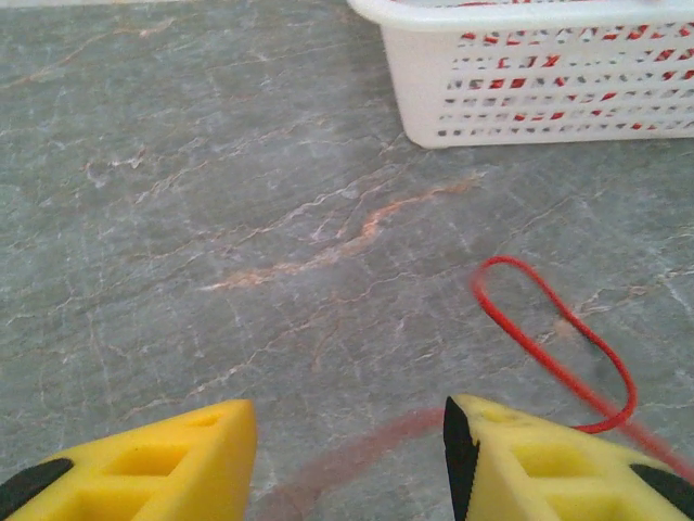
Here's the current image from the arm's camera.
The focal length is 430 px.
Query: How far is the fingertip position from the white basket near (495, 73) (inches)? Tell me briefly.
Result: Estimated at 7.2 inches.
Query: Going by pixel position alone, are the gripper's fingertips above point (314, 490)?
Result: Yes.
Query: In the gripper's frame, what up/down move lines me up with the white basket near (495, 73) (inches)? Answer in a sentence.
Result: You'd move 2.5 inches up.
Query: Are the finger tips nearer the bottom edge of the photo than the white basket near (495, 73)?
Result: Yes.
